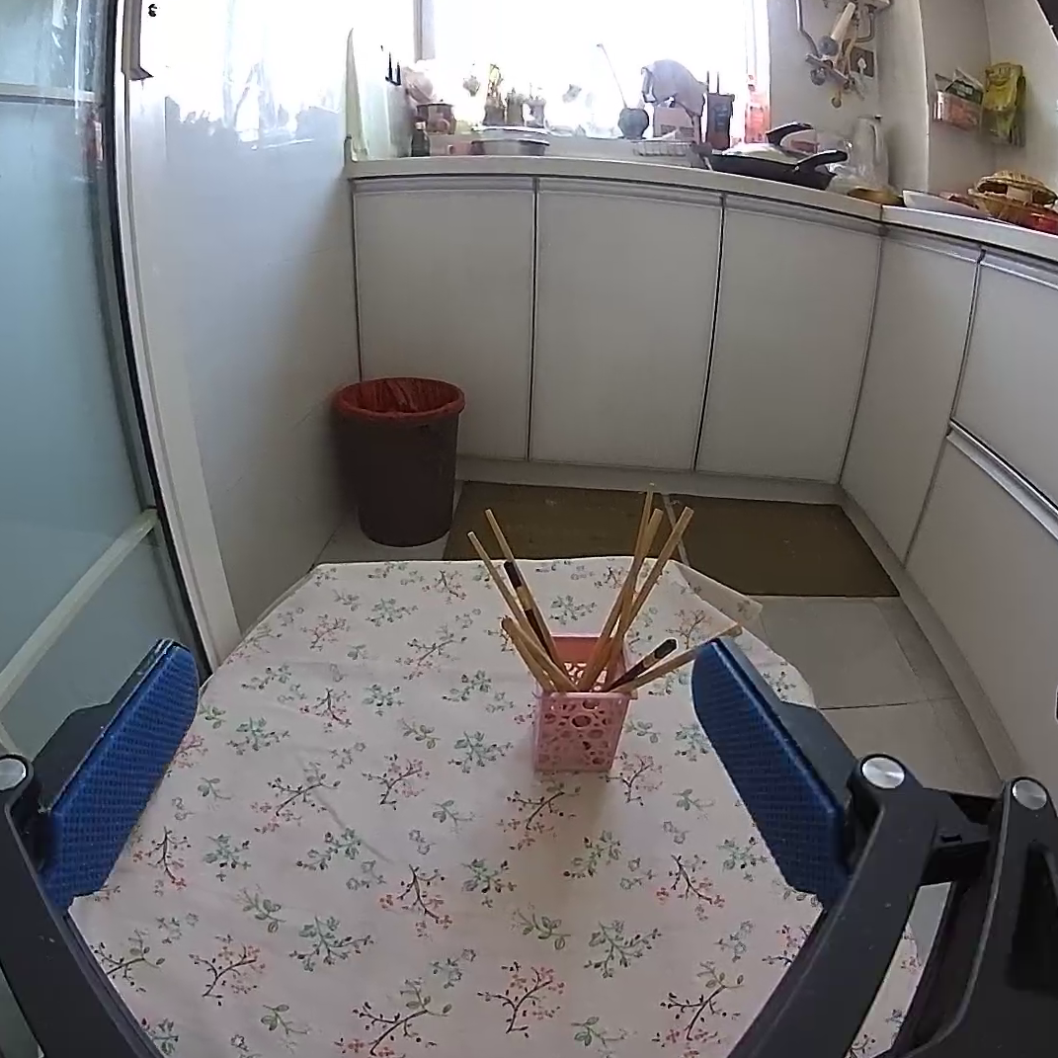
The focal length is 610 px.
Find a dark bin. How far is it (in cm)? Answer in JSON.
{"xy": [396, 426], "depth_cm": 113.0}
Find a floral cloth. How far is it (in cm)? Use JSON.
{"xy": [352, 890], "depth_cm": 36.9}
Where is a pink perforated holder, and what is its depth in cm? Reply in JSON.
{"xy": [577, 729], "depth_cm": 44.7}
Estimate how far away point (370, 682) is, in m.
0.58
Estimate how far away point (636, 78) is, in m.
1.51
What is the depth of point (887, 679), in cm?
82.6
